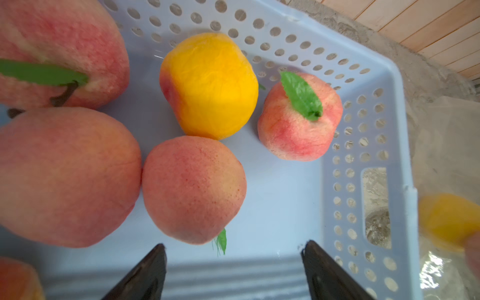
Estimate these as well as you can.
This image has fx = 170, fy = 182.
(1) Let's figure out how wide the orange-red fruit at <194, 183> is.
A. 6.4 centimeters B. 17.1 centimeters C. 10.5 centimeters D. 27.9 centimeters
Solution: A
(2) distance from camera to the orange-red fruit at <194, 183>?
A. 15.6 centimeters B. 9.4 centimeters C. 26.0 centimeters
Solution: B
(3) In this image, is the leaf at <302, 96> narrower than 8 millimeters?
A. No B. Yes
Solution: A
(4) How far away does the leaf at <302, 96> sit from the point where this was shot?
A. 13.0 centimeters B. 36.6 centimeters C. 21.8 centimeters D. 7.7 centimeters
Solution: A
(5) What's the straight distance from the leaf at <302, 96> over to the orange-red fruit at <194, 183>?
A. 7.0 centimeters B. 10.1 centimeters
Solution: B
